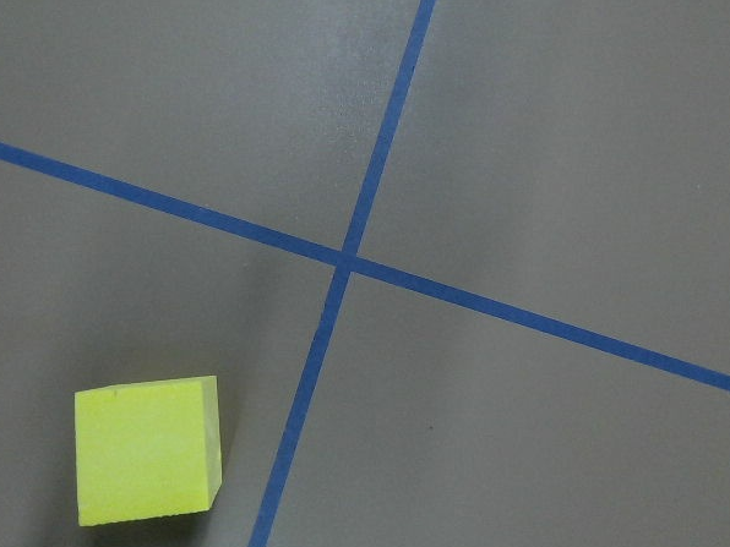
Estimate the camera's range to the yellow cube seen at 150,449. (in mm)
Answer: Approx. 270 mm
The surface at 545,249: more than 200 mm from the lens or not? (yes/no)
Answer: Yes
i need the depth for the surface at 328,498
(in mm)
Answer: Approx. 337 mm
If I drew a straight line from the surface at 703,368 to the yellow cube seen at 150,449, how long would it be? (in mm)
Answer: Approx. 349 mm
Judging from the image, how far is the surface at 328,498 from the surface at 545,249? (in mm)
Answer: Approx. 210 mm
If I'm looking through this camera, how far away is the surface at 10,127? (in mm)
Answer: Approx. 336 mm
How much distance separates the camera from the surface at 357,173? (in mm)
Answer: Approx. 364 mm
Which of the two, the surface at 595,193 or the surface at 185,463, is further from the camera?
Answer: The surface at 595,193
